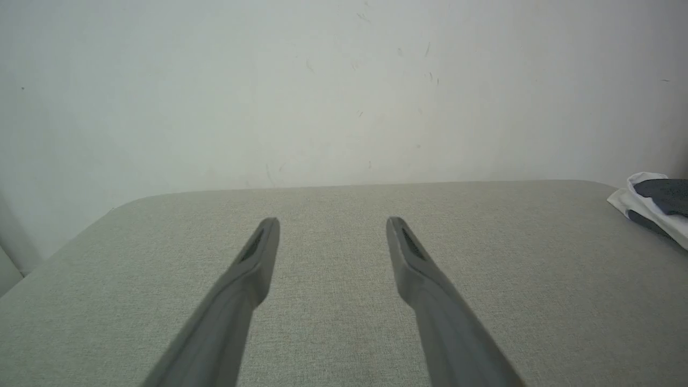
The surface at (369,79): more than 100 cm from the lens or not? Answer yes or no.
no

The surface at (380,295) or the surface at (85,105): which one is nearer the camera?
the surface at (380,295)

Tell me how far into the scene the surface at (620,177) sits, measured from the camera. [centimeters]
77.6 cm

